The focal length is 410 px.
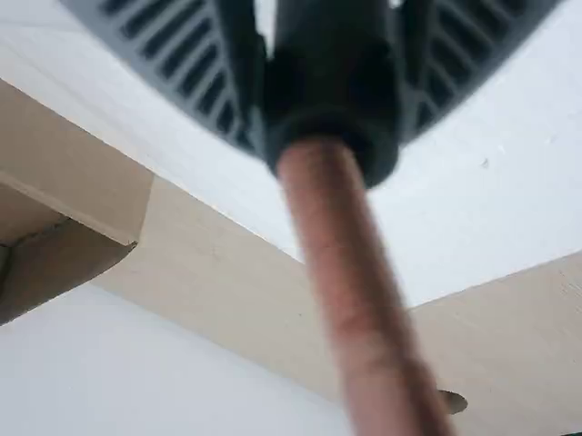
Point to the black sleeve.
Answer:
(332, 74)

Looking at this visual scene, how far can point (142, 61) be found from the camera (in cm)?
9.4

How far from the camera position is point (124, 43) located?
0.089 m

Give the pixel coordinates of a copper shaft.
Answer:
(355, 291)

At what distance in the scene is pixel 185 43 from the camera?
0.321 ft

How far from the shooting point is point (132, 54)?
9.2cm
